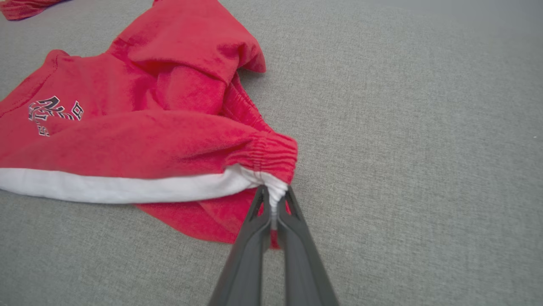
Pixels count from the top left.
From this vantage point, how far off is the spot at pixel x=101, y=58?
179 millimetres
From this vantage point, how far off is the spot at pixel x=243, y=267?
61 millimetres
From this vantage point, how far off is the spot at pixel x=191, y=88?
142 millimetres
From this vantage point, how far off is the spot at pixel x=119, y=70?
174 millimetres
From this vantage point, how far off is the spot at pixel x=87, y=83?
182 millimetres
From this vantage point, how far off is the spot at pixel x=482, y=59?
219 millimetres
